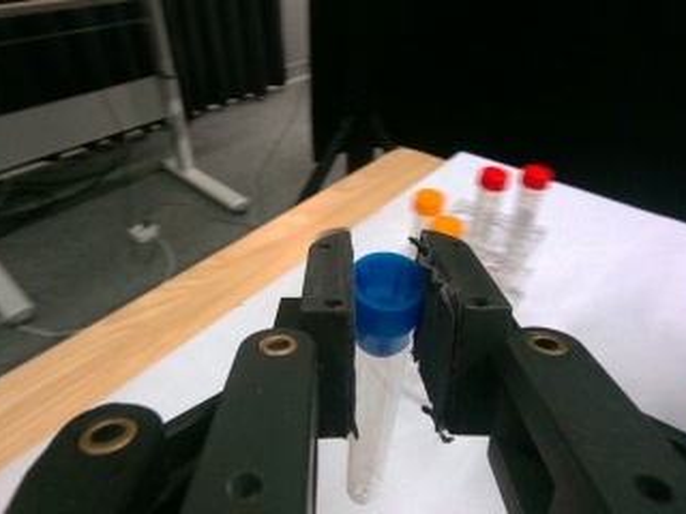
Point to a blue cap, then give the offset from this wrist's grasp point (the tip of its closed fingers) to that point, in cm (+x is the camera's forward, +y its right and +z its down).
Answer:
[384,294], offset (-2.2, -0.1, 0.0)

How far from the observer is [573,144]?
1026 millimetres

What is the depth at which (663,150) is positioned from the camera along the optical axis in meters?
0.88

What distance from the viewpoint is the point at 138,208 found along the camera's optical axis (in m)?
1.69

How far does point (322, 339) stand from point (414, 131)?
1.47 metres

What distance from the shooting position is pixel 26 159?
1.46 m

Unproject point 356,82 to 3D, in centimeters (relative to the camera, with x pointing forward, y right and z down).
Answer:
(148.6, 4.5, -55.8)

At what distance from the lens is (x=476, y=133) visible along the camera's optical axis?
125.2 centimetres

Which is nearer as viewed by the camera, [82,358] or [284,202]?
[82,358]

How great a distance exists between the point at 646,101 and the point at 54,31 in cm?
187.4

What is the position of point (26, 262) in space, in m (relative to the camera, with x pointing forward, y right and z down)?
(1.444, -0.991, 0.017)

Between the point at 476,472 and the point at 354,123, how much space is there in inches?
56.56

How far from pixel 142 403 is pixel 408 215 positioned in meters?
0.33

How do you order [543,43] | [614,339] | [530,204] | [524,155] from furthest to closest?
[524,155], [543,43], [614,339], [530,204]

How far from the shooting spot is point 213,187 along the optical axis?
1.74m

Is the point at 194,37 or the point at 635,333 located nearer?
the point at 635,333

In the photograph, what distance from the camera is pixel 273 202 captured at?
1743mm

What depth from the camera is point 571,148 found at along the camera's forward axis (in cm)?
103.5
